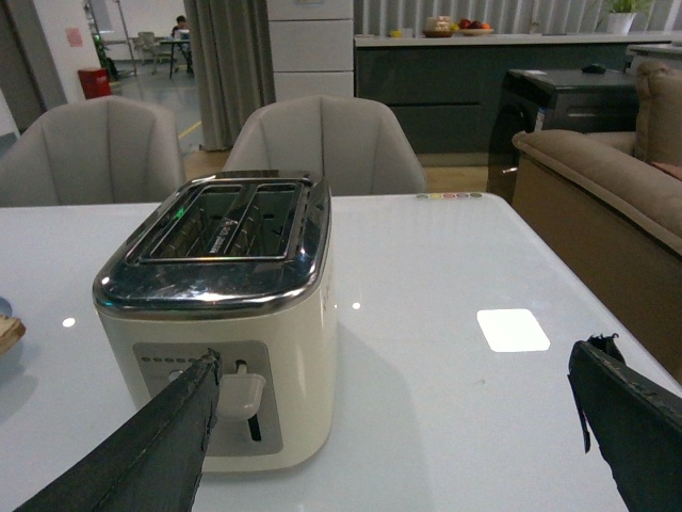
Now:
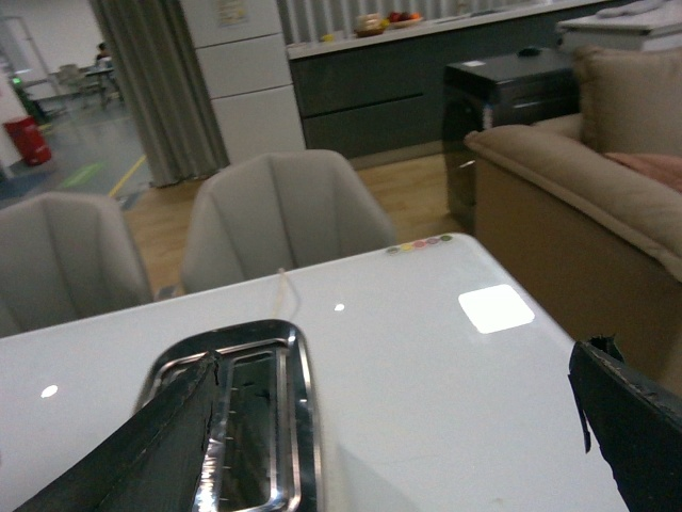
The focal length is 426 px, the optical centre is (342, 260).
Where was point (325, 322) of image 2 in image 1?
[345, 236]
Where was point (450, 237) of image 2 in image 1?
[480, 195]
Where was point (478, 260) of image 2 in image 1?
[504, 214]
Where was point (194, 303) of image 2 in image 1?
hidden
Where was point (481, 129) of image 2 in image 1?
[530, 131]
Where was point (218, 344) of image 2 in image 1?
[249, 174]
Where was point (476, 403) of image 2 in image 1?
[476, 312]
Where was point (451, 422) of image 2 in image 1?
[448, 321]
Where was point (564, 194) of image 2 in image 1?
[603, 194]
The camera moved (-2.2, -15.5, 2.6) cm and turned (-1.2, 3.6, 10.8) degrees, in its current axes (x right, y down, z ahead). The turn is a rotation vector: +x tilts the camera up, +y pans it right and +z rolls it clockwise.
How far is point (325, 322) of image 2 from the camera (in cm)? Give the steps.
In image 1: (345, 236)
Lens distortion: small
With the camera's turn undone = (345, 236) rotated by (1.2, -3.6, -10.8) degrees = (313, 229)
Shift in y = 229 - 322 = -93 px
Pixels from centre = 229 - 260 = -31 px
Depth = (focal length × move down - pixels from centre × move ahead) / shift = (426 × (-15.5) - (-31) × 2.6) / (-93) = (-6603 - (-80.6)) / (-93) = -6522.4 / (-93) = 70.1 cm
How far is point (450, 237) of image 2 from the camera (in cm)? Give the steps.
In image 1: (480, 195)
Lens distortion: small
With the camera's turn undone = (480, 195) rotated by (1.2, -3.6, -10.8) degrees = (436, 165)
Shift in y = 165 - 237 = -72 px
Pixels from centre = 165 - 260 = -95 px
Depth = (focal length × move down - pixels from centre × move ahead) / shift = (426 × (-15.5) - (-95) × 2.6) / (-72) = (-6603 - (-247)) / (-72) = -6356 / (-72) = 88.3 cm
